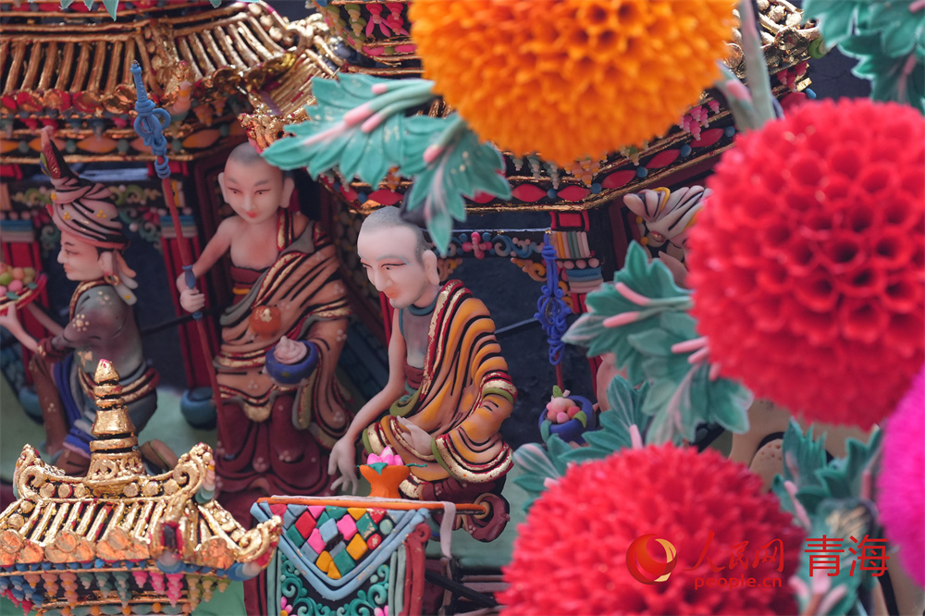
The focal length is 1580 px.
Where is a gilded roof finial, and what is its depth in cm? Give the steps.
Position in the image: (112, 437)
Opposite edges: (106, 360), (115, 494)
Size in the image = √((115 − 106)² + (494 − 360)²) = 134 px
Actual size ≈ 10.5 cm
Distance = focal length × actual size / size in the image = 1580 × 10.5 / 134 = 123.8 cm
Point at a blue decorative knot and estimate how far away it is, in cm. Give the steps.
Position in the image: (151, 124)
Opposite edges: (133, 62), (166, 177)
Size in the image = √((166 − 133)² + (177 − 62)²) = 120 px
Actual size ≈ 10.8 cm
Distance = focal length × actual size / size in the image = 1580 × 10.8 / 120 = 142.2 cm
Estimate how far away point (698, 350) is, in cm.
91.4
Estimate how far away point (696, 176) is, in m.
1.397
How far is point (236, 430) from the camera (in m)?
1.626
